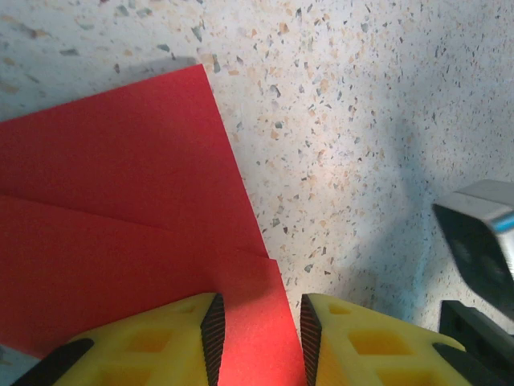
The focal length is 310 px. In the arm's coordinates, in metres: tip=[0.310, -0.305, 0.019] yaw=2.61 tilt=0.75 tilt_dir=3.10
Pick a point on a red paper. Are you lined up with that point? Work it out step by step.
Red paper: pixel (79, 271)
Going straight down, the gripper lands at: (249, 300)
Gap right in the image ≈ -0.046 m
Gap up in the image ≈ 0.022 m
Image right, in the arm's axes = (cos(yaw), sin(yaw)) = (cos(2.61), sin(2.61)) = (-0.862, 0.507)
Image up, in the arm's axes = (-sin(yaw), cos(yaw)) = (-0.507, -0.862)
Move = gap right × image right + gap up × image up = -0.046 × (-0.862, 0.507) + 0.022 × (-0.507, -0.862) = (0.028, -0.042) m
Goal = tip + move = (0.310, -0.305) + (0.028, -0.042) = (0.338, -0.347) m
Distance to move = √(0.028² + (-0.042)²) = 0.050 m
Lined up (within 0.02 m)? 0.050 ≥ 0.02, so no
